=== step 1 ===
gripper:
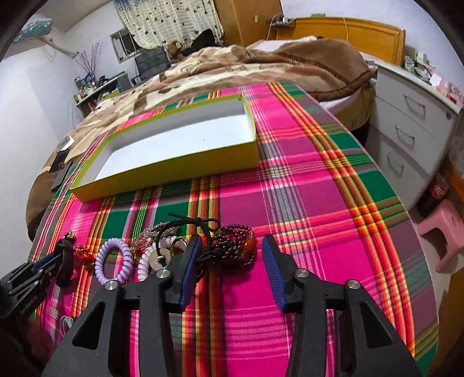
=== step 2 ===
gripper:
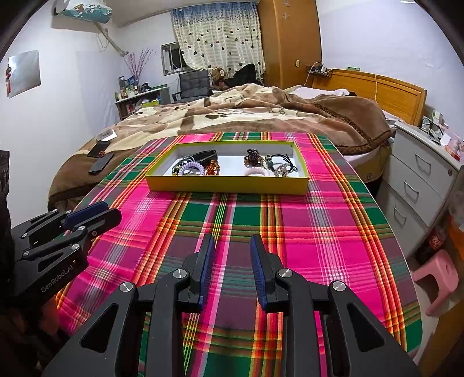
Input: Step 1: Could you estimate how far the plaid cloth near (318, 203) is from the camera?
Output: 142 mm
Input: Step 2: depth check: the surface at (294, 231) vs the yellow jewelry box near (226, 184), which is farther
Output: the yellow jewelry box near (226, 184)
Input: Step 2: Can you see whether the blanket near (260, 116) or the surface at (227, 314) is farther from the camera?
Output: the blanket near (260, 116)
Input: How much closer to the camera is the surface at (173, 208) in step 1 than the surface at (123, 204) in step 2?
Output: 118 mm
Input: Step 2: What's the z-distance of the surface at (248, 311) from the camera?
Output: 142 mm
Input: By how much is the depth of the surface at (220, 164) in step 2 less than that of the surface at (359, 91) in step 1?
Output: 106 mm
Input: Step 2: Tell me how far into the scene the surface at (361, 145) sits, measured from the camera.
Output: 605 mm
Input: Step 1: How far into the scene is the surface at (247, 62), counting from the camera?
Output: 909 mm
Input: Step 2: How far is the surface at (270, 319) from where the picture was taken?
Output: 133 mm
